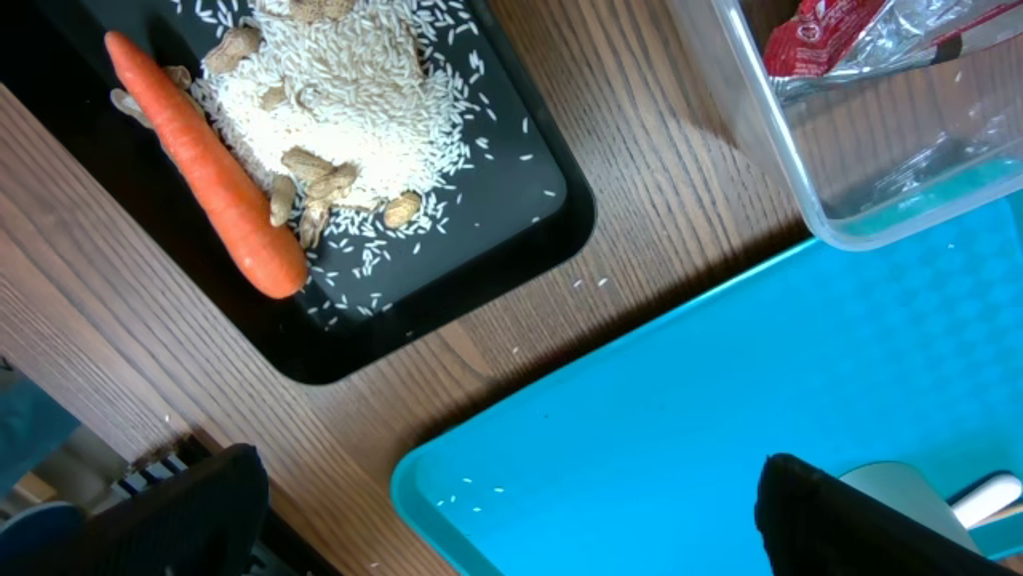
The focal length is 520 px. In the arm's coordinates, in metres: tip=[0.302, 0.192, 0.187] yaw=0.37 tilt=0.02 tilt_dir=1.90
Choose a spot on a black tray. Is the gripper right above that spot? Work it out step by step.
Black tray: pixel (517, 229)
Spot straight below the gripper: (512, 195)
Gap right in the image ≈ 0.002 m
Gap up in the image ≈ -0.019 m
Image right, in the arm's axes = (cos(yaw), sin(yaw)) = (cos(0.37), sin(0.37)) = (0.932, 0.362)
Image up, in the arm's axes = (-sin(yaw), cos(yaw)) = (-0.362, 0.932)
Move = gap right * image right + gap up * image up = 0.002 * (0.932, 0.362) + (-0.019) * (-0.362, 0.932) = (0.009, -0.017) m
Target = tip + move = (0.302, 0.192) + (0.009, -0.017) = (0.311, 0.175) m
Distance to move = sqrt(0.009^2 + (-0.017)^2) = 0.019 m
Lined up (within 0.02 m)? 0.019 < 0.02, so yes
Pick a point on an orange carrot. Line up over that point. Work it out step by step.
Orange carrot: pixel (264, 248)
Spot straight below the gripper: (512, 195)
Gap right in the image ≈ -0.122 m
Gap up in the image ≈ -0.022 m
Image right, in the arm's axes = (cos(yaw), sin(yaw)) = (cos(0.37), sin(0.37)) = (0.932, 0.362)
Image up, in the arm's axes = (-sin(yaw), cos(yaw)) = (-0.362, 0.932)
Move = gap right * image right + gap up * image up = -0.122 * (0.932, 0.362) + (-0.022) * (-0.362, 0.932) = (-0.106, -0.065) m
Target = tip + move = (0.302, 0.192) + (-0.106, -0.065) = (0.196, 0.127) m
Distance to move = sqrt((-0.106)^2 + (-0.065)^2) = 0.124 m
Lined up before the move (within 0.02 m)? 0.124 >= 0.02, so no
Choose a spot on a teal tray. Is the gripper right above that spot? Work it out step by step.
Teal tray: pixel (839, 360)
Spot straight below the gripper: (512, 195)
Gap right in the image ≈ 0.199 m
Gap up in the image ≈ -0.099 m
Image right, in the arm's axes = (cos(yaw), sin(yaw)) = (cos(0.37), sin(0.37)) = (0.932, 0.362)
Image up, in the arm's axes = (-sin(yaw), cos(yaw)) = (-0.362, 0.932)
Move = gap right * image right + gap up * image up = 0.199 * (0.932, 0.362) + (-0.099) * (-0.362, 0.932) = (0.221, -0.020) m
Target = tip + move = (0.302, 0.192) + (0.221, -0.020) = (0.523, 0.172) m
Distance to move = sqrt(0.221^2 + (-0.020)^2) = 0.222 m
Lined up (within 0.02 m)? 0.222 >= 0.02, so no
